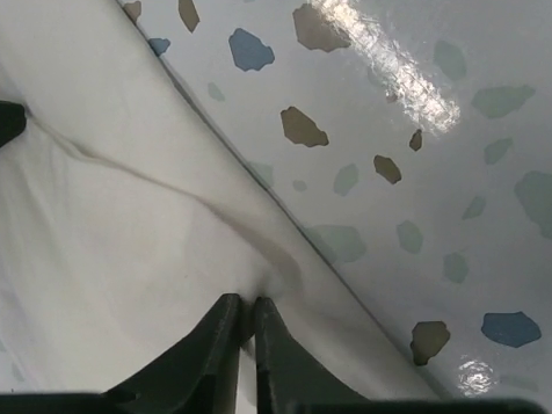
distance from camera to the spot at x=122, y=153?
195 mm
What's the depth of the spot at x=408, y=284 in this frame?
147 mm
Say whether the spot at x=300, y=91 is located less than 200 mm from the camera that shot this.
yes
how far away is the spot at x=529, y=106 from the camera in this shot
117 mm
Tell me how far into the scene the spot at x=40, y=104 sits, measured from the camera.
219 mm
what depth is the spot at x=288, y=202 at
163 mm
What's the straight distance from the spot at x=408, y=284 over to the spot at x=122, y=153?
129 mm
